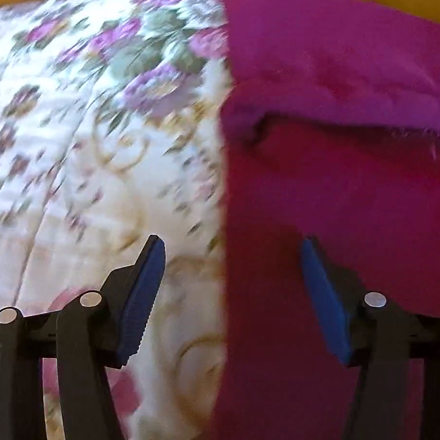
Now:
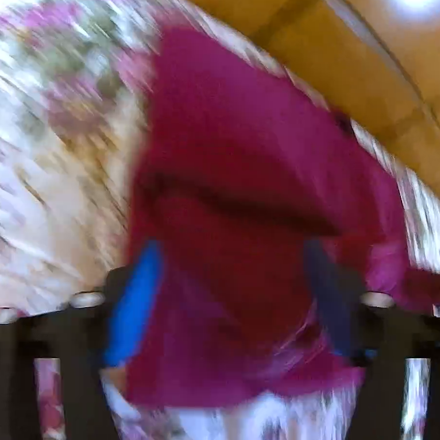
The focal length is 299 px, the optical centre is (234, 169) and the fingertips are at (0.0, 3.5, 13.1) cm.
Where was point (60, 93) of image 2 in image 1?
[139, 85]
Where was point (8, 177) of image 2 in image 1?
[89, 163]
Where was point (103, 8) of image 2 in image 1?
[167, 12]
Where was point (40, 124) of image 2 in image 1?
[124, 114]
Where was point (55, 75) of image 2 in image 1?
[132, 74]
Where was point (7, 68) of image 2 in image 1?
[82, 82]
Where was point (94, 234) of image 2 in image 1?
[184, 194]
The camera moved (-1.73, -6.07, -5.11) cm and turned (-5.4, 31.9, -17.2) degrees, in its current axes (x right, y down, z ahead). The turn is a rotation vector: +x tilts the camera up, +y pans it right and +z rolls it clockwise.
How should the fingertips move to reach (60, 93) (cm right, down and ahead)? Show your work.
In image 1: (139, 85)
Lens distortion: significant, but it mostly cancels in the depth
Corrected for the turn = (139, 85) rotated by (5.4, -31.9, 17.2) degrees = (-66, -60)
Shift in y = -60 - 93 = -153 px
Pixels from centre = -60 - 169 = -229 px
Depth = (focal length * move down - pixels from centre * move ahead) / shift = (299 * (-6.07) - (-229) * (-5.11)) / (-153) = (-1814.93 - 1170.19) / (-153) = -2985.12 / (-153) = 19.5 cm
Right of the camera ≈ -13.2 cm
Down from the camera ≈ -5.8 cm
From the fingertips = (right, down, depth) - fingertips = (-13.2, -5.8, 19.5) - (0.0, 3.5, 13.1) = (-13.2, -9.3, 6.4) cm
If I closed now, would that point be between the fingertips? no
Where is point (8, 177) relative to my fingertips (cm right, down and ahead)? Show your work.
In image 1: (89, 163)
Lens distortion: too large to triangulate
Depth ≈ 14.9 cm
Right of the camera ≈ -14.2 cm
Down from the camera ≈ 0.5 cm
From the fingertips = (right, down, depth) - fingertips = (-14.2, 0.5, 14.9) - (0.0, 3.5, 13.1) = (-14.2, -3.0, 1.8) cm
If I closed now, would that point be between the fingertips? no
